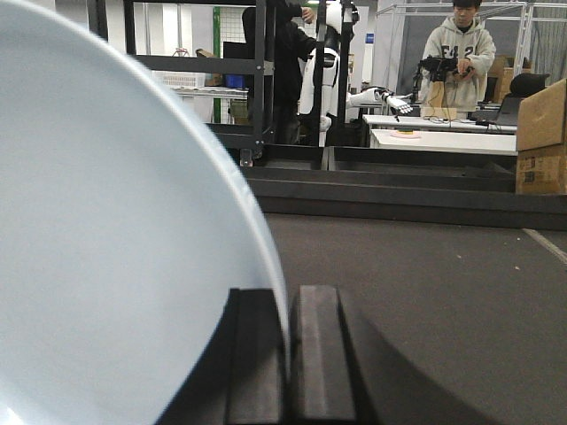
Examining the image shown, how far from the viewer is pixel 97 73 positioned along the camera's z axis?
0.399 ft

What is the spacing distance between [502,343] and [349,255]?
12.40 inches

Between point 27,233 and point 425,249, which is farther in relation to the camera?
point 425,249

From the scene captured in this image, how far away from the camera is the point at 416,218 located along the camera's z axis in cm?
103.3

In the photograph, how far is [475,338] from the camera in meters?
0.602

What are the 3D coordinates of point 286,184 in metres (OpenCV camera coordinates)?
(0.009, -0.033, 1.055)

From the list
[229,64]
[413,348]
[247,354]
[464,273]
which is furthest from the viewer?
[229,64]

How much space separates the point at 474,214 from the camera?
1.011 m

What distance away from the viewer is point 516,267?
31.89 inches

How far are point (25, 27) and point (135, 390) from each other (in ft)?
0.377

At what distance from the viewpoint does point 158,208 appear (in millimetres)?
138

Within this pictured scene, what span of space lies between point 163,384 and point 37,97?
0.098 metres

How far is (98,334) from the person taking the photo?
0.501 ft

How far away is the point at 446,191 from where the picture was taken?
1.004 meters

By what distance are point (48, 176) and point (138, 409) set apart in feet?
0.267

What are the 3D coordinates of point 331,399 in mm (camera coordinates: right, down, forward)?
(8, 33, 73)
